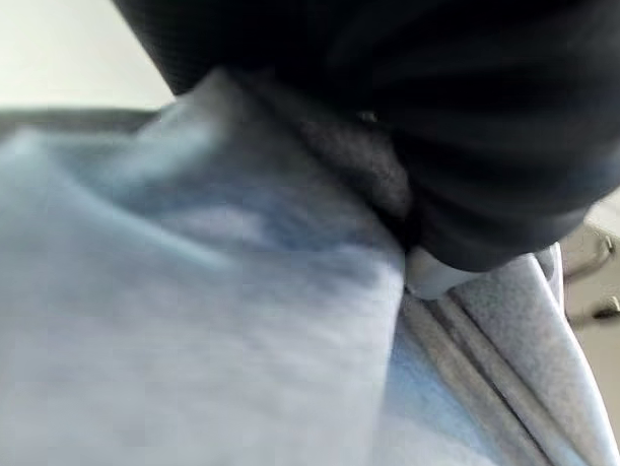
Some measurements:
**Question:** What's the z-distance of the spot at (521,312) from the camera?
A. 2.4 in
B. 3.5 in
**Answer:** B. 3.5 in

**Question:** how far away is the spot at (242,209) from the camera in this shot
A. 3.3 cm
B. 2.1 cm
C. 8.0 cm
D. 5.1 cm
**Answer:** C. 8.0 cm

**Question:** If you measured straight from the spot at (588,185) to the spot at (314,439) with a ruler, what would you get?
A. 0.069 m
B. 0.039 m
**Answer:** A. 0.069 m

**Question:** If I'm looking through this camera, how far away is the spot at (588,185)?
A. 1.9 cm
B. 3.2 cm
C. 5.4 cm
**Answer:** C. 5.4 cm

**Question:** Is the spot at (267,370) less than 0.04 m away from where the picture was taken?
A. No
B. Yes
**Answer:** A. No

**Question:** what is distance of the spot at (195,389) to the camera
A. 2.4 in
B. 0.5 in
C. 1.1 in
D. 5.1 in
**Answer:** A. 2.4 in

